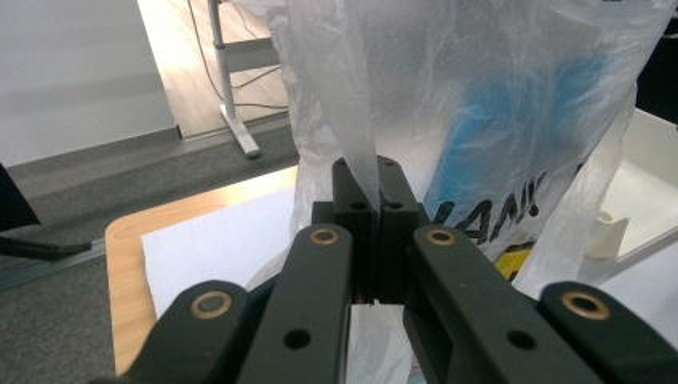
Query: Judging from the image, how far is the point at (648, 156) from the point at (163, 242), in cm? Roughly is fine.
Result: roughly 71 centimeters
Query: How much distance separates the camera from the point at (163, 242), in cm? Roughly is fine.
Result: roughly 41 centimeters
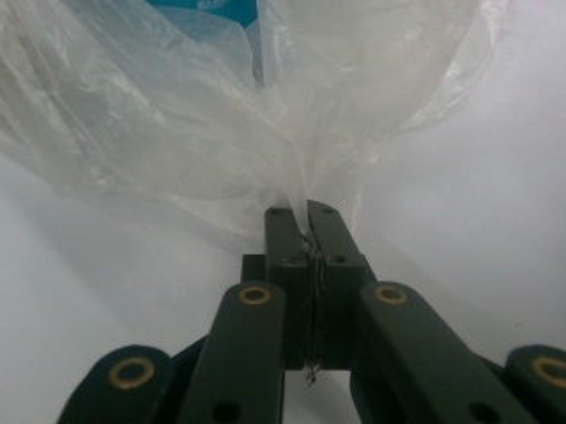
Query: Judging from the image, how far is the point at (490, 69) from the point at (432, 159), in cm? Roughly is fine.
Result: roughly 5 centimeters
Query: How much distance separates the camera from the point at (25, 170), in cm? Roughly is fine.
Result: roughly 12 centimeters
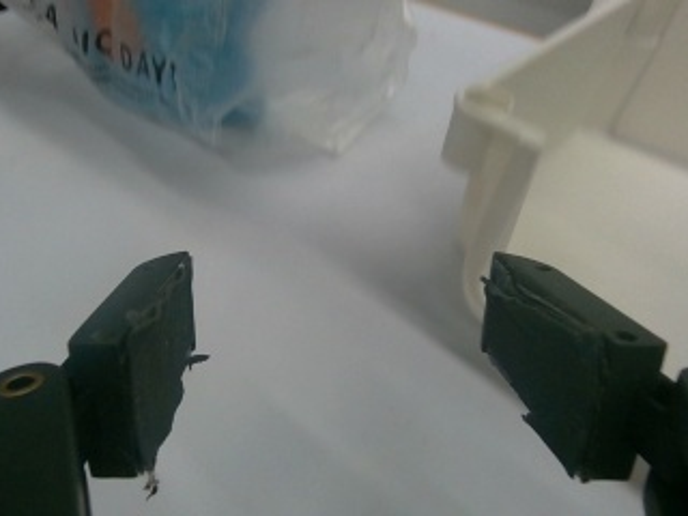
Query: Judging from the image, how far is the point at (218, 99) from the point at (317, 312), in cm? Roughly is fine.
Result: roughly 12 centimeters
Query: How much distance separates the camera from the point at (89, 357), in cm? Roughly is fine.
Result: roughly 6 centimeters
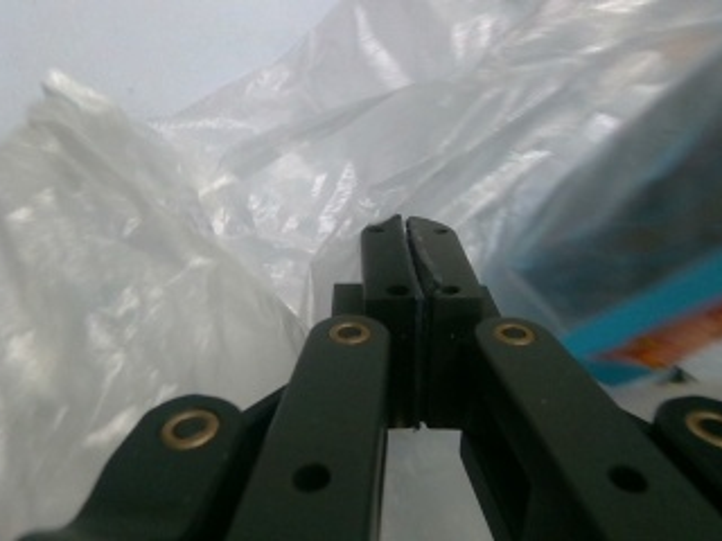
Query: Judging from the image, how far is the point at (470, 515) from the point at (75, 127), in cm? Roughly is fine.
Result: roughly 16 centimeters
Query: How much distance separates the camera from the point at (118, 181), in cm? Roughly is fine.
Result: roughly 15 centimeters
